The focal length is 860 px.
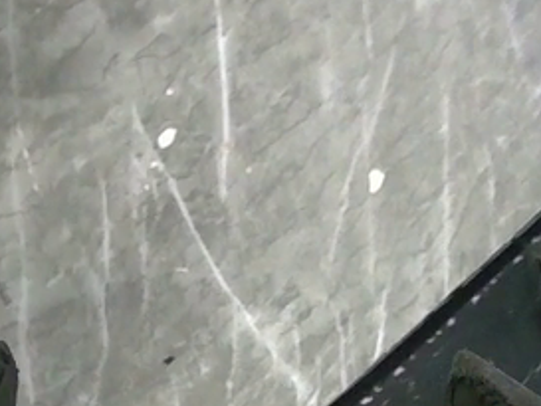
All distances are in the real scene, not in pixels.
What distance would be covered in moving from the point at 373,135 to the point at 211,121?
0.09 m

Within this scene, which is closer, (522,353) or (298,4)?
(298,4)

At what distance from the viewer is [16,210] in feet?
0.86

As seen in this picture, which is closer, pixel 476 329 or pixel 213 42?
pixel 213 42

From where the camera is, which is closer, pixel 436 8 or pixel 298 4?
pixel 298 4

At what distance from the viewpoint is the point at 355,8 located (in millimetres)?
351

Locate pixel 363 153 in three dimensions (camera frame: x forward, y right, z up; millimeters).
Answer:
(360, 39, 20)

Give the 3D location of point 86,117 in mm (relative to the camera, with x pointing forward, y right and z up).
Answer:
(275, -59, 27)

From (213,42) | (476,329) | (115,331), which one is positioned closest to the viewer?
(115,331)

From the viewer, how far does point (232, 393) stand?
32.1 cm

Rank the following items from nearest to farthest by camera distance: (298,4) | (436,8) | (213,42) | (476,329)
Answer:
1. (213,42)
2. (298,4)
3. (436,8)
4. (476,329)

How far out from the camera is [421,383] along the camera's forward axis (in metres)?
0.39

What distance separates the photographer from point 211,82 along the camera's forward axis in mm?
307

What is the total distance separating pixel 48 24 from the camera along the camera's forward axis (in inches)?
10.43

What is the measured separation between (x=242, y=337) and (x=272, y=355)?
18 mm

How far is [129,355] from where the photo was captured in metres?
0.29

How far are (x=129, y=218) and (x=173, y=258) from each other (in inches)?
0.90

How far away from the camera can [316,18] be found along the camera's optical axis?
0.34 m

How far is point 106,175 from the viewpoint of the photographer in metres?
0.28

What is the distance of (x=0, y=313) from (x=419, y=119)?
0.20 metres

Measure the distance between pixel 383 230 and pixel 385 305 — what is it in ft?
0.11

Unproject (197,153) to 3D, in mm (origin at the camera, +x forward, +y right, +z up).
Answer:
(304, -26, 17)

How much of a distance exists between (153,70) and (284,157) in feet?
0.22
